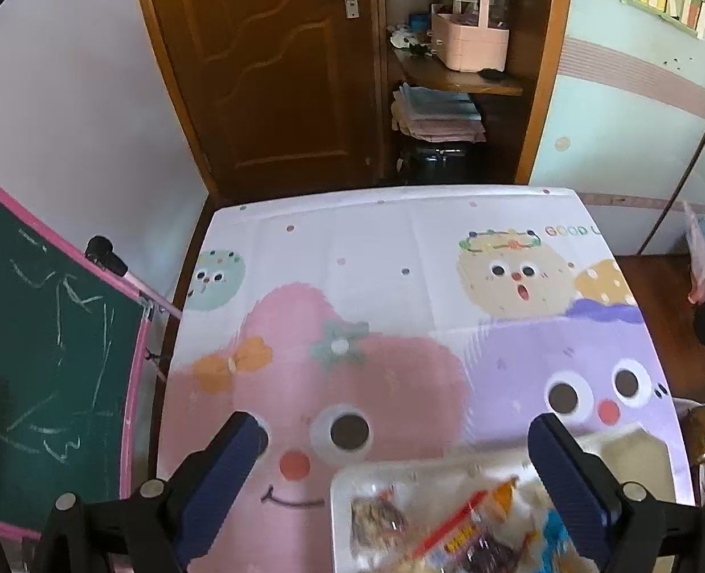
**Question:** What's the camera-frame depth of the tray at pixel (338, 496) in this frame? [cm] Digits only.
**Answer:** 24

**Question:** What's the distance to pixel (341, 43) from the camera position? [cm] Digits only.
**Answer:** 110

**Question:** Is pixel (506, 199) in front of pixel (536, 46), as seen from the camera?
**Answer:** yep

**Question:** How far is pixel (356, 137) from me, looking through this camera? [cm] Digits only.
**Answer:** 145

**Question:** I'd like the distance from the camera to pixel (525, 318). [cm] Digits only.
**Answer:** 40

